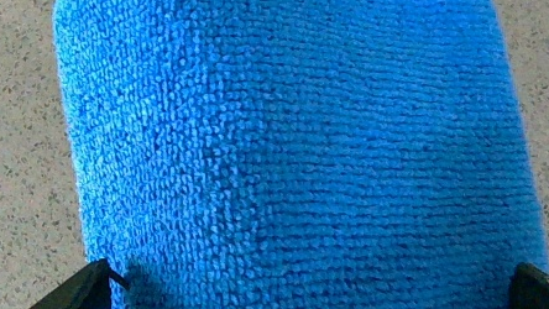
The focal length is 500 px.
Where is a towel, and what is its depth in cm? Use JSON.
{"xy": [297, 183], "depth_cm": 9.1}
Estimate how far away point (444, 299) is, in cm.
9.8
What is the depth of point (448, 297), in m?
0.099
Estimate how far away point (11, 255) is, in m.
0.264
